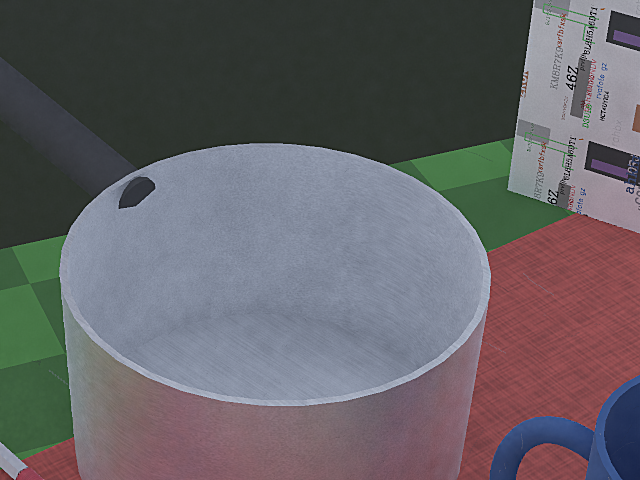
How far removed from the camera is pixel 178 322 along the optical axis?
2.537 feet

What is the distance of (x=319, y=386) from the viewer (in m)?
0.747

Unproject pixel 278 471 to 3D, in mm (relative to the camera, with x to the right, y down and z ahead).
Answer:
(-15, 85, 621)

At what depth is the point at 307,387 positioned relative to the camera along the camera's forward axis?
2.449 ft

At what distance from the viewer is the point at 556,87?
83.7 cm

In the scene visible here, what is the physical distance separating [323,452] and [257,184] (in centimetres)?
16.5

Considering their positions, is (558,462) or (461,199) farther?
(461,199)

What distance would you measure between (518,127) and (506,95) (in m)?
0.510

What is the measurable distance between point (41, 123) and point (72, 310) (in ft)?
0.401

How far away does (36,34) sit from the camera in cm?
114.9

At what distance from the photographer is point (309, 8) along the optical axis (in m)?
1.233

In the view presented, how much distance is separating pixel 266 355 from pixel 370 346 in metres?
0.048

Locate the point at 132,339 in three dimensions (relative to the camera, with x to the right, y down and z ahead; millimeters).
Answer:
(-84, 44, 756)

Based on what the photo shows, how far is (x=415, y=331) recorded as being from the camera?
29.66 inches

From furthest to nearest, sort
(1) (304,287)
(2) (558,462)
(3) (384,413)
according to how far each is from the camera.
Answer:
(1) (304,287), (2) (558,462), (3) (384,413)

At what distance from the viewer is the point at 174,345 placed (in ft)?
2.510

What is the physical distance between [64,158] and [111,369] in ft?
0.439

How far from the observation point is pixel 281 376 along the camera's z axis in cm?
75.2

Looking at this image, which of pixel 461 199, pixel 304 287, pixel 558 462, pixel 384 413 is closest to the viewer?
pixel 384 413

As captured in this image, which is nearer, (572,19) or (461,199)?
(572,19)

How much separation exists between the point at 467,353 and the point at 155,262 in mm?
167

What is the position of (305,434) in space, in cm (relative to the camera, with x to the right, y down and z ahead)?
(-0.5, 7.0, 61.1)
